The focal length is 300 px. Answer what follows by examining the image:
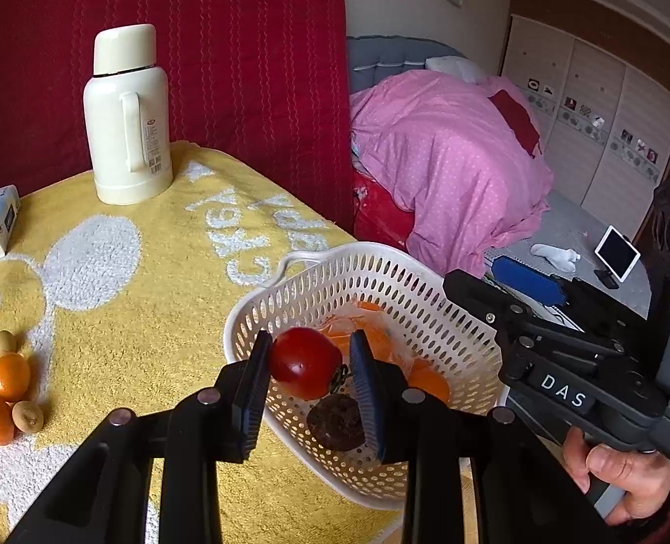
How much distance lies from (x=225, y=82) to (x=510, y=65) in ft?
11.715

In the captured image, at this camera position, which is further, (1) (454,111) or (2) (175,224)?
(1) (454,111)

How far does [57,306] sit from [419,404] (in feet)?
1.042

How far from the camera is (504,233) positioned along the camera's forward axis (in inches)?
41.73

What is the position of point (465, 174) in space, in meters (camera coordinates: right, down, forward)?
(0.459, -0.334, 0.946)

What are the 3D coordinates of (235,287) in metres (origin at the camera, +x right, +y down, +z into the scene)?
(-0.094, 0.016, 0.276)

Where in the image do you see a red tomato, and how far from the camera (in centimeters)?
[304, 363], 10.3 centimeters

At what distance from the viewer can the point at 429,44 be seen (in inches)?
59.13

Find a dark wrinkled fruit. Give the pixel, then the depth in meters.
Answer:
[336,422], 0.179 meters

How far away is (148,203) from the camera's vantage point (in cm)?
33.9

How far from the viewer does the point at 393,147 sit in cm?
114.6

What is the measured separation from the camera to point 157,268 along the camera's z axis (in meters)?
0.269

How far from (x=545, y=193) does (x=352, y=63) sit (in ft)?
4.990

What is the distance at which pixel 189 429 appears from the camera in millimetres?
62

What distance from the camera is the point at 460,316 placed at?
0.222m

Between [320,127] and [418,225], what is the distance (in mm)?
519

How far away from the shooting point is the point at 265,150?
0.952m

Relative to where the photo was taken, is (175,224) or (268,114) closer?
(175,224)

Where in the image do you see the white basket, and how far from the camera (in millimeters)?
(412, 282), 242 millimeters

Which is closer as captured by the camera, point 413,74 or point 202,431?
point 202,431
